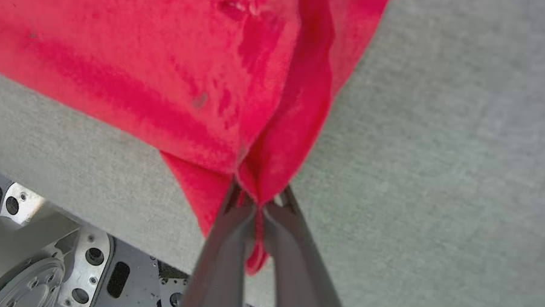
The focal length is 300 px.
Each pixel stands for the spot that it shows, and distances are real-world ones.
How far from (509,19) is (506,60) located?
0.041 feet

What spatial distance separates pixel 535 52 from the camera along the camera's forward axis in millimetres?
96

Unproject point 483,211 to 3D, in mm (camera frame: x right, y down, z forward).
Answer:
(78, 21, 112)

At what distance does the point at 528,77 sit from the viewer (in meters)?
0.099

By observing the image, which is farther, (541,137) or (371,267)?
(371,267)

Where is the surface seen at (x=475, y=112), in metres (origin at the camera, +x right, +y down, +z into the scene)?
(0.069, -0.014, 0.103)

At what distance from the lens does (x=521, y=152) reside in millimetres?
105

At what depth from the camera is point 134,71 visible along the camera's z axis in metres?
0.116

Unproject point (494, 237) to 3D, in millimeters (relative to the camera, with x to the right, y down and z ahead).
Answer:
(84, 32, 115)

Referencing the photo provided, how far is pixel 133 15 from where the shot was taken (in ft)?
0.358

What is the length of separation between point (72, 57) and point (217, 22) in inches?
2.62

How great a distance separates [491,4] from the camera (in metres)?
0.094

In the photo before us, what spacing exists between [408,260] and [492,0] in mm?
97

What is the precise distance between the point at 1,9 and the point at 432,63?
0.174m

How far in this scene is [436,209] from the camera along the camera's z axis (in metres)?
0.114

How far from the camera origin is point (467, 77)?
0.331 feet

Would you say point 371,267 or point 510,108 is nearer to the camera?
point 510,108

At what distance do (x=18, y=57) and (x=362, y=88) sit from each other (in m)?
0.150

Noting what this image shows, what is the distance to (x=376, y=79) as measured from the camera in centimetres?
10.5

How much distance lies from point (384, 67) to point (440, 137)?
3.2 cm
